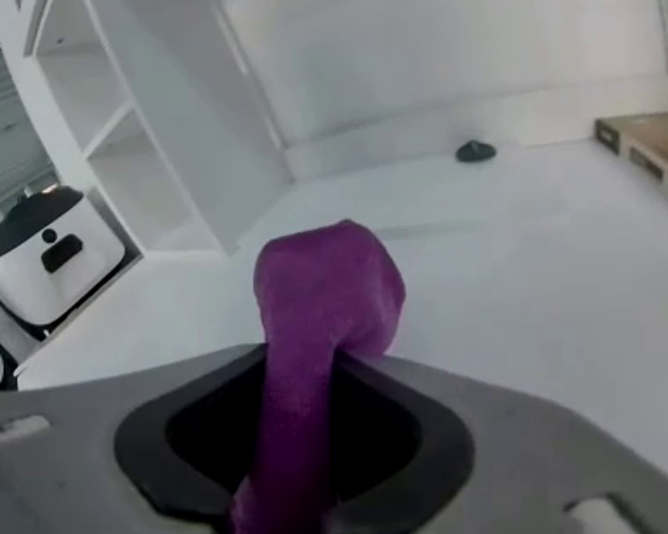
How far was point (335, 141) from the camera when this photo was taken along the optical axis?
1.368 feet

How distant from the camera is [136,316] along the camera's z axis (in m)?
0.317

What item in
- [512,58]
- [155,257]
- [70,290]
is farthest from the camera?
[70,290]

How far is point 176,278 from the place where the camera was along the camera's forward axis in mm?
366

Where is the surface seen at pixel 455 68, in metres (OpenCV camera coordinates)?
(0.183, -0.271, 0.293)

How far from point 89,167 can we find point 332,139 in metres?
0.466

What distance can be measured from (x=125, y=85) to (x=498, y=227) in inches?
16.76

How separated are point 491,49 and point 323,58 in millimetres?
254

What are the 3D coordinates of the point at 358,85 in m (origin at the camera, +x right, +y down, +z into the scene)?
(0.045, -0.282, 0.352)

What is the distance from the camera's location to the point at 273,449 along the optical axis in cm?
8.5

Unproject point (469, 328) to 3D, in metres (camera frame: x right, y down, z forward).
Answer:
(0.092, 0.044, 0.175)

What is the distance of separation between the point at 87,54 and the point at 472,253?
28.80 inches

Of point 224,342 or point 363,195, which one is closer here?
point 224,342

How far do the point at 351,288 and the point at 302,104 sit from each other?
417 millimetres

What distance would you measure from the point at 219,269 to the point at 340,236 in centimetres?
28.1

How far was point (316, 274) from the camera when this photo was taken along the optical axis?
0.351ft

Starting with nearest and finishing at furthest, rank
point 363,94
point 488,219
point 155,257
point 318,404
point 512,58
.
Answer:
point 318,404, point 488,219, point 512,58, point 363,94, point 155,257

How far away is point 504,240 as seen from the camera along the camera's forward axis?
21.7 centimetres

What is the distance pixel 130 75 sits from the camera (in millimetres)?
196

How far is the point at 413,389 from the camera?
0.252 feet

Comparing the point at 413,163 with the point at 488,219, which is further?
the point at 413,163

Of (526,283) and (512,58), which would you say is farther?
(512,58)

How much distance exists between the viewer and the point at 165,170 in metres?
0.491
